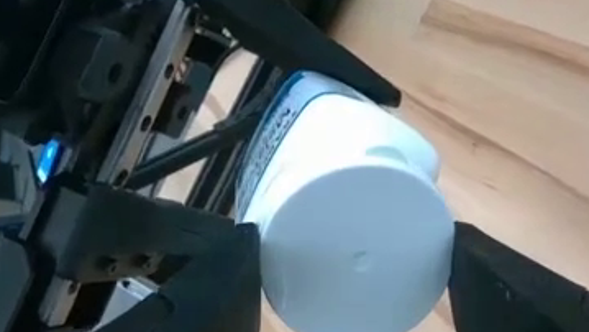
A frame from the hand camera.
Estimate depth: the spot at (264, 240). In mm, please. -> Around 103 millimetres.
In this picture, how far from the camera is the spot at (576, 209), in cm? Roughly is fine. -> Looks like 36 centimetres.
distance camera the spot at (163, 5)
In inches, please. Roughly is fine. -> Maybe 7 inches.
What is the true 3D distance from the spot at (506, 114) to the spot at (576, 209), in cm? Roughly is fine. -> 10 centimetres
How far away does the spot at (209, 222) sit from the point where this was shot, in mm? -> About 169 millimetres.
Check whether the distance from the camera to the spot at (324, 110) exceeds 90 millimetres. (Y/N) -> Y
